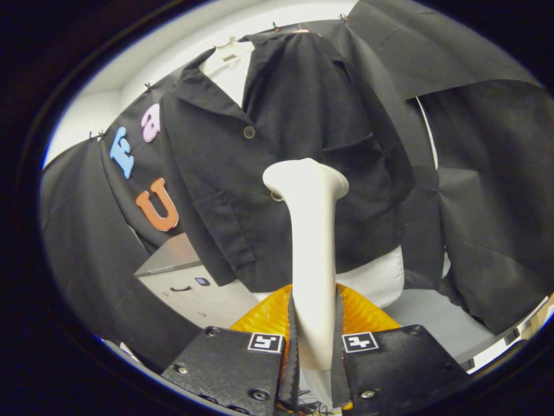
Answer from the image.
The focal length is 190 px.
3D dist the grey box @ (196, 283) to pixel (306, 310) = 49.7 cm
pixel (307, 292) range from camera = 10.8 cm
range to the grey box @ (196, 283) = 47.8 cm
camera-to-black shirt @ (289, 144) distance = 29.2 cm
closest to lens, pixel (286, 271) or the garment steamer @ (312, 253) = The garment steamer @ (312, 253)
depth of pixel (212, 248) = 38.1 cm
